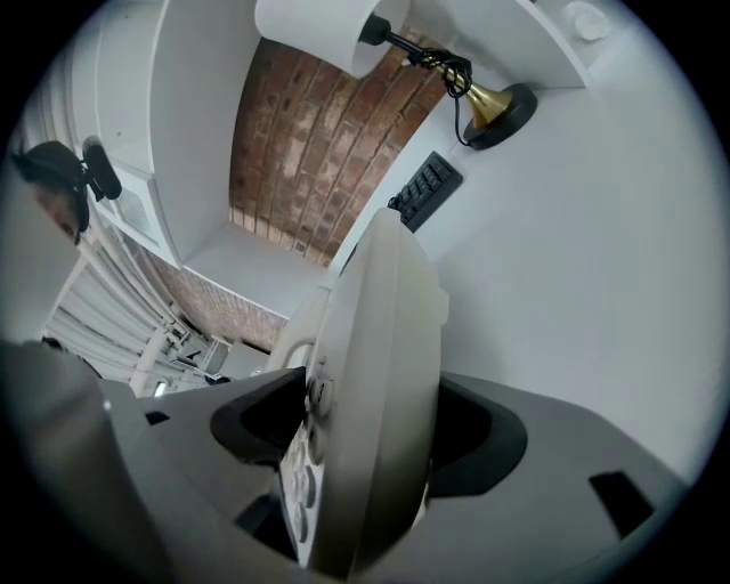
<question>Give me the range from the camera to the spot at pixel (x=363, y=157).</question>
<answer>Approx. 0.399 metres.</answer>
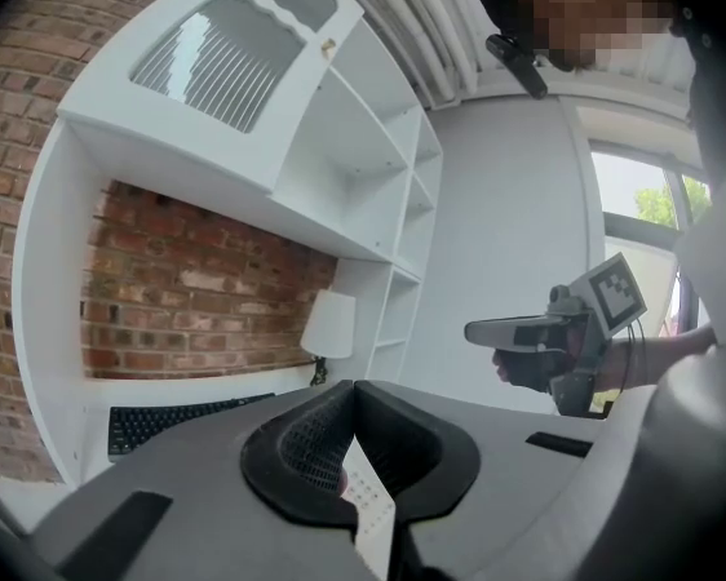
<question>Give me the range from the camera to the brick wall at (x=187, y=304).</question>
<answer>Approx. 0.405 metres.</answer>
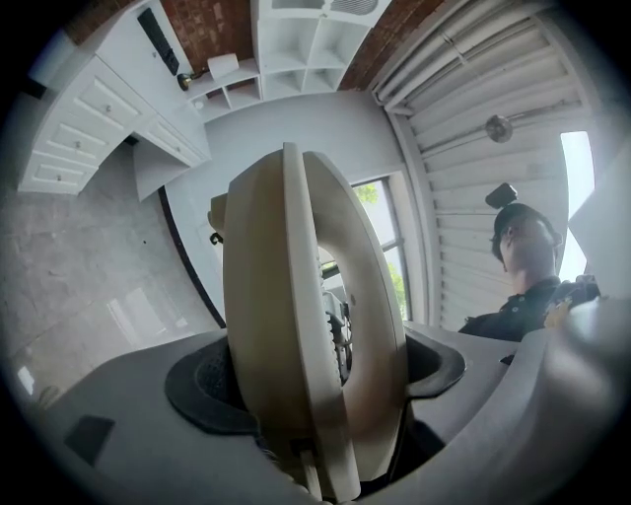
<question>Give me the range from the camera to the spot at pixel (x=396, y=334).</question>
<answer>Approx. 0.062 metres.</answer>
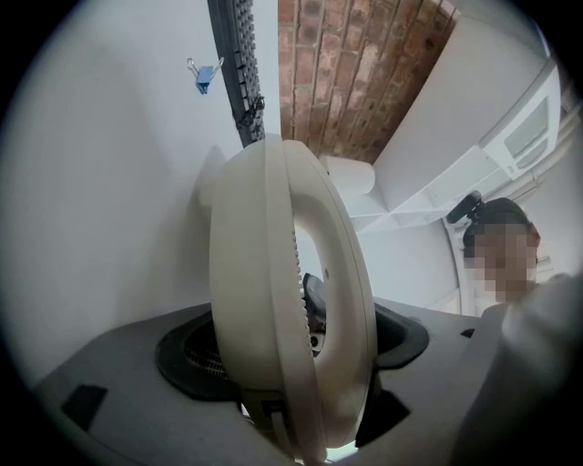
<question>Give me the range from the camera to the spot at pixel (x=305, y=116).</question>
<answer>Approx. 0.395 metres.</answer>
